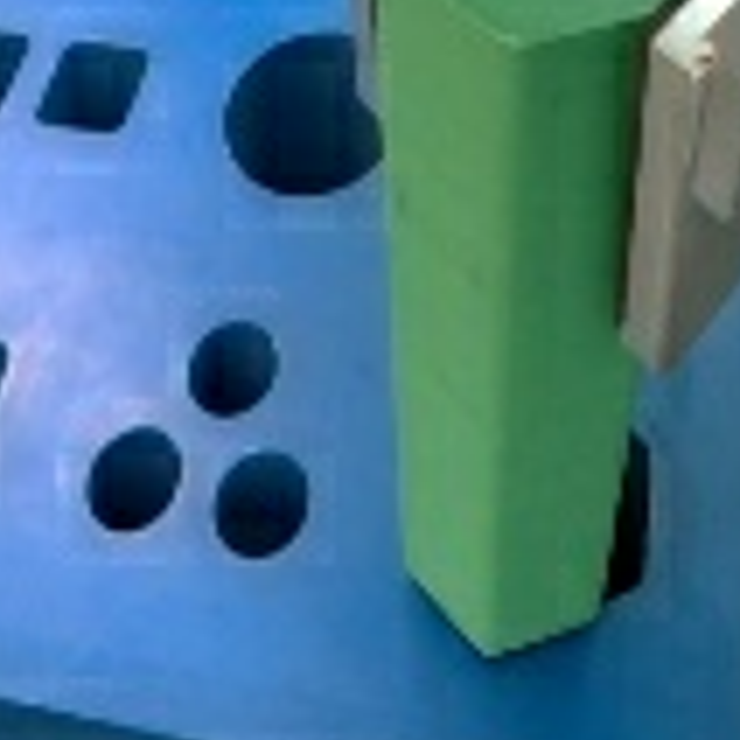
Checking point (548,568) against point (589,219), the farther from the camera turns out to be point (548,568).
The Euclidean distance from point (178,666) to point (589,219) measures 10.9 cm.
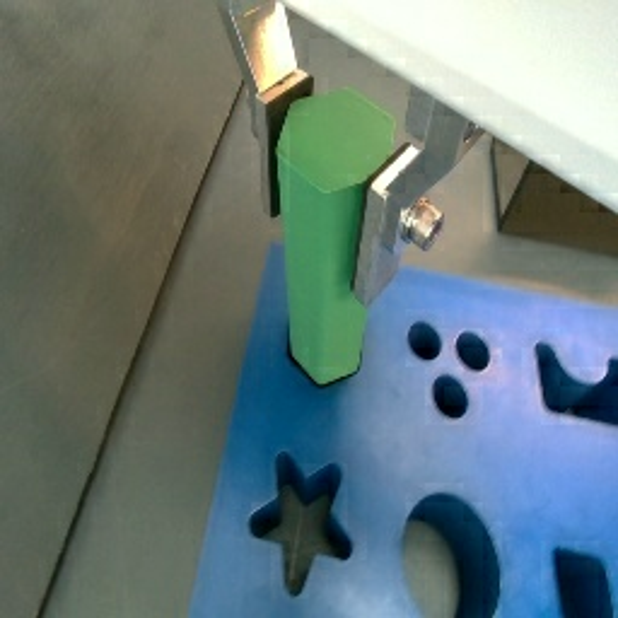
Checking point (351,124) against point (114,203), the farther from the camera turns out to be point (114,203).
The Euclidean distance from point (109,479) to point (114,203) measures 13.3 cm.
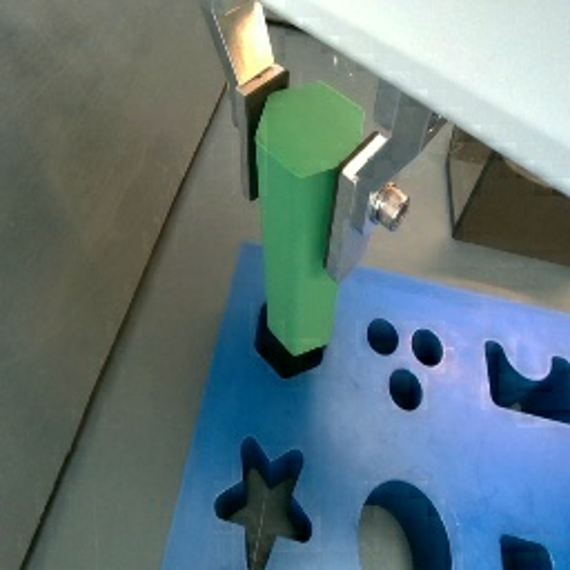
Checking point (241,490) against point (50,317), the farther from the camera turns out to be point (50,317).
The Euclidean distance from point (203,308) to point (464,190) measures 23.9 cm.
